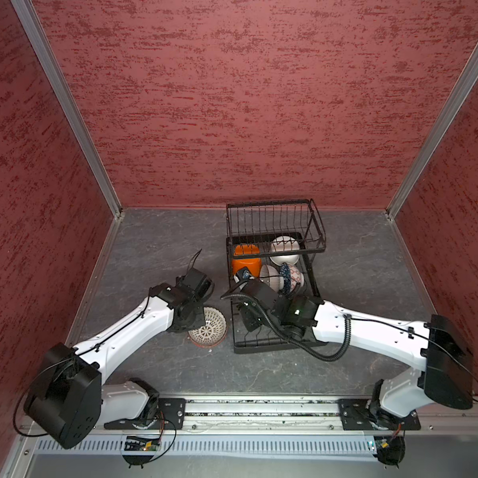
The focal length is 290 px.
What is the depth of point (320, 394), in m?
0.791
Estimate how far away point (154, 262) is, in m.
1.069
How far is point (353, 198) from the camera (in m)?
1.223
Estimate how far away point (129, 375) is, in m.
0.818
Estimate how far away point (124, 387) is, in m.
0.595
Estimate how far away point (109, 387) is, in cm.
54.6
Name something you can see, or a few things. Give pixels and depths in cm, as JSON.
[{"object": "white bowl", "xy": [291, 259], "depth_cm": 100.7}, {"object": "aluminium mounting rail", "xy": [202, 414], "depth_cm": 76.3}]
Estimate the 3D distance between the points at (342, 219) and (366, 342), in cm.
79.2
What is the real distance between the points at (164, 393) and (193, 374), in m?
0.090
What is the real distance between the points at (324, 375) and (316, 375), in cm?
2.5
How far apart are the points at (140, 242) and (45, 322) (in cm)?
41.0
